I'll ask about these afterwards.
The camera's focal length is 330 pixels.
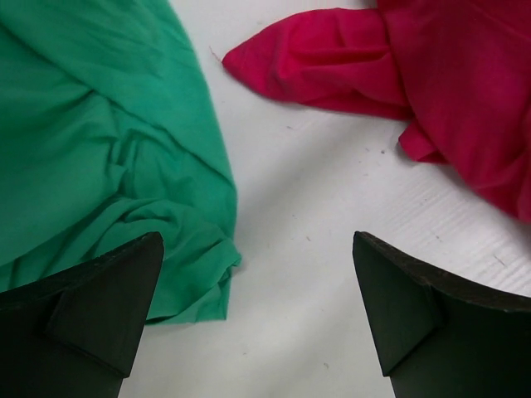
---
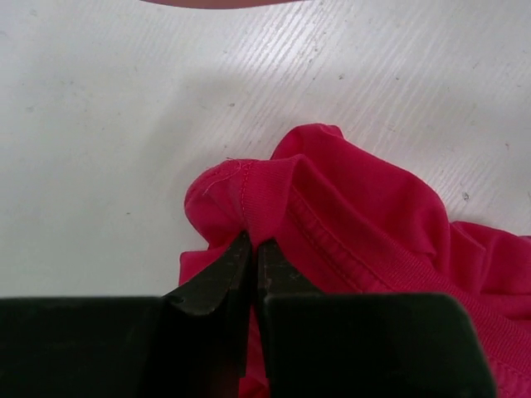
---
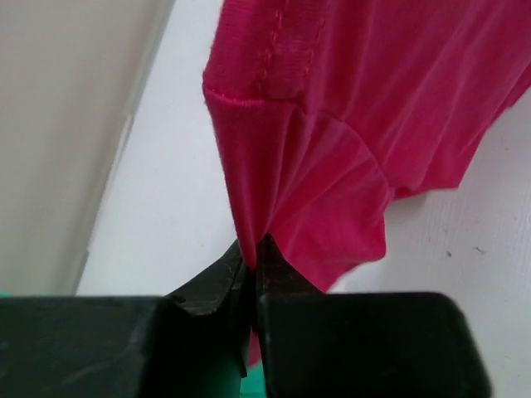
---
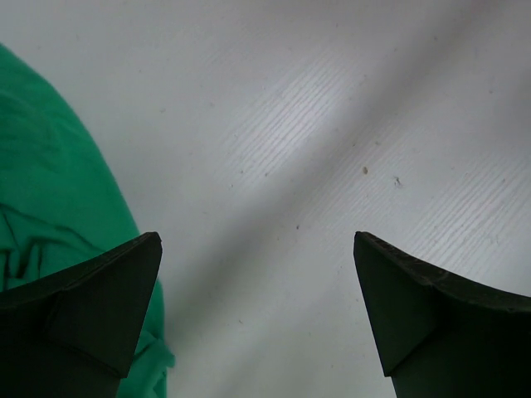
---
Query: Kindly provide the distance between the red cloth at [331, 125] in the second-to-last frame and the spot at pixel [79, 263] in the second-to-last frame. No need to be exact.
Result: 518 mm
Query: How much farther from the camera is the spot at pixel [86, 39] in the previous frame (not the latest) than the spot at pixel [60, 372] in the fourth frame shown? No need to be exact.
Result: 400 mm
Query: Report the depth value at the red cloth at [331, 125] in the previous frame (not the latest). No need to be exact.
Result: 143 mm
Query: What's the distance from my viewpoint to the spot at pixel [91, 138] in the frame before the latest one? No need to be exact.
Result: 521 mm
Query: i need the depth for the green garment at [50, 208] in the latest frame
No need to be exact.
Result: 249 mm
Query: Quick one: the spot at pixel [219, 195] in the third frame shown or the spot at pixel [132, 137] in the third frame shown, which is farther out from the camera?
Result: the spot at pixel [132, 137] in the third frame shown
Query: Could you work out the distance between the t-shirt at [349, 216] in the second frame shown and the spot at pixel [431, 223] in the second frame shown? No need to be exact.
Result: 31 mm
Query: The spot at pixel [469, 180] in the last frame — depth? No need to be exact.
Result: 254 mm
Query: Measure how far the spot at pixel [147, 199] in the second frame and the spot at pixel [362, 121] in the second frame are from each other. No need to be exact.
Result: 120 mm
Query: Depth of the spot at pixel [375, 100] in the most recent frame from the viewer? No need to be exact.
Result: 263 mm
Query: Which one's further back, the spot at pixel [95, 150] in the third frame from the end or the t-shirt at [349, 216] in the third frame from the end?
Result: the spot at pixel [95, 150] in the third frame from the end
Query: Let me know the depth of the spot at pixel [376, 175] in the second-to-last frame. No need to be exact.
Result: 206 mm
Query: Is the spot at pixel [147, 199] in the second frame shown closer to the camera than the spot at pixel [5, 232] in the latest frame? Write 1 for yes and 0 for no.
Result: 1
